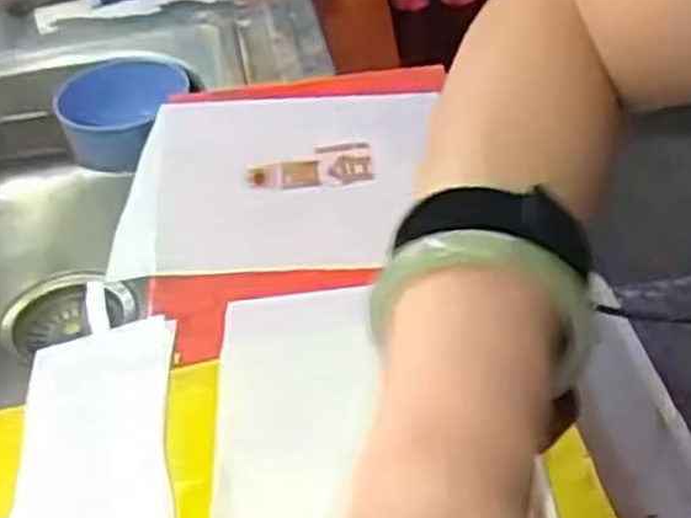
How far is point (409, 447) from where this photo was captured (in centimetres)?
24.9

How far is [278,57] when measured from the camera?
80.5 cm

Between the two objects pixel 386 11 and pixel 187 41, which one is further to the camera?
pixel 386 11

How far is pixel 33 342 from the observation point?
0.707 m

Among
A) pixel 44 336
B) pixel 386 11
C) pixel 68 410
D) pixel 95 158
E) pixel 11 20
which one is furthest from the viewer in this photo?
pixel 386 11

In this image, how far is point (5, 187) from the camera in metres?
0.812

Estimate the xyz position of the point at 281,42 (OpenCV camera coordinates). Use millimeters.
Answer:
(-57, -193, 825)

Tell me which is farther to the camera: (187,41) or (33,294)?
(187,41)

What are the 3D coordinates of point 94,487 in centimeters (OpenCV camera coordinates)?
(-12.5, 11.4, 45.6)

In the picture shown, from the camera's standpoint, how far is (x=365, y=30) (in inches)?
46.94

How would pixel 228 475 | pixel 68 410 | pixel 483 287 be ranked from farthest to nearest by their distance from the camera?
pixel 68 410 > pixel 228 475 > pixel 483 287

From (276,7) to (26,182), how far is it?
28.3cm

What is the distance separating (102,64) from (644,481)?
74.0 cm

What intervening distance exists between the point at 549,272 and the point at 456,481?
0.078m

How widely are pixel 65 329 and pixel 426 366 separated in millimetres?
510

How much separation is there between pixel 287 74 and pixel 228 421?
407mm

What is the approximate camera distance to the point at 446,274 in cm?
28.6

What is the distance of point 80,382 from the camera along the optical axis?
20.51 inches

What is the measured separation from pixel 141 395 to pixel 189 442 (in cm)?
5.4

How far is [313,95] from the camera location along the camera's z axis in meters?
0.718

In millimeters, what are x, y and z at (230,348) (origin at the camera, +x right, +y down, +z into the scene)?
(-64, 50, 512)

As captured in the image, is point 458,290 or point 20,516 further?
point 20,516

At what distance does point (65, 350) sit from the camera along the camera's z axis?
0.538 m
